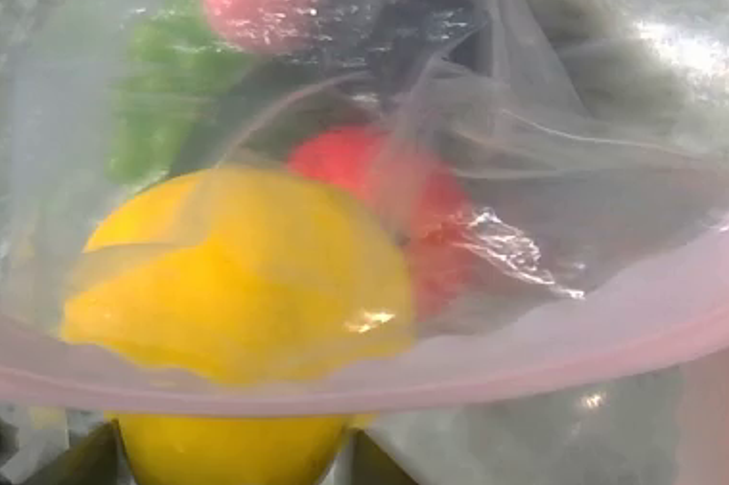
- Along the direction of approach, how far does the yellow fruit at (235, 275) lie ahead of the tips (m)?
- 0.006 m.
